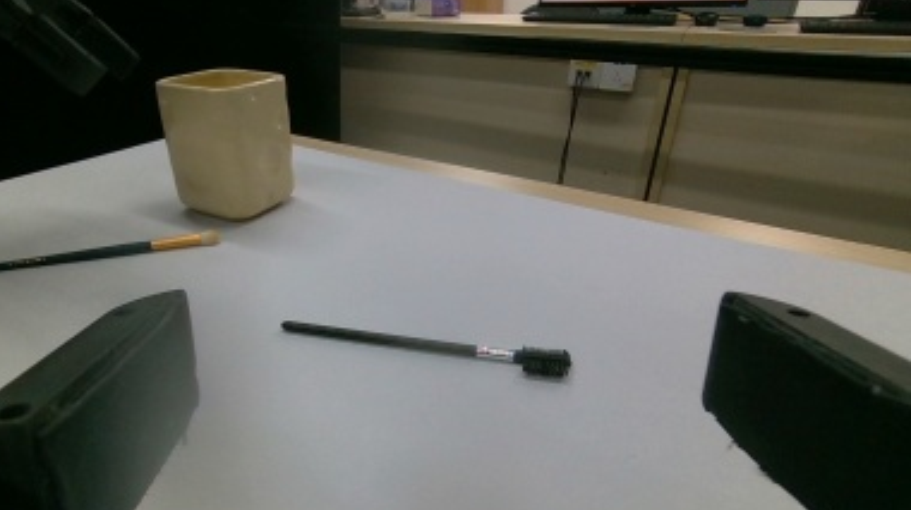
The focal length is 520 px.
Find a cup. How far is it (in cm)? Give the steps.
Position in the image: (224, 111)
Edge pixels: (168, 151), (290, 136)
Size in the image = √((290 - 168)² + (151 - 136)²) = 123 px
Physical size ≈ 9.9 cm
Distance = focal length × physical size / size in the image = 520 × 9.9 / 123 = 41.9 cm
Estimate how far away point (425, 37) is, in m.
1.251
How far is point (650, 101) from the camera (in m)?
1.370
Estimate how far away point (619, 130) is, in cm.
143.7
